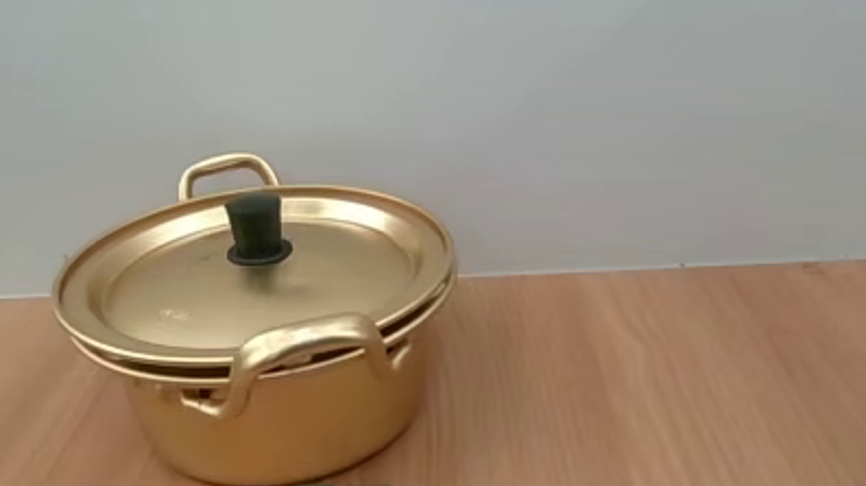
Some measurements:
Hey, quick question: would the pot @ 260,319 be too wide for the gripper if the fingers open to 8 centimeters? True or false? True
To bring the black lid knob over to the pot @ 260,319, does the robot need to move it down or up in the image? Down
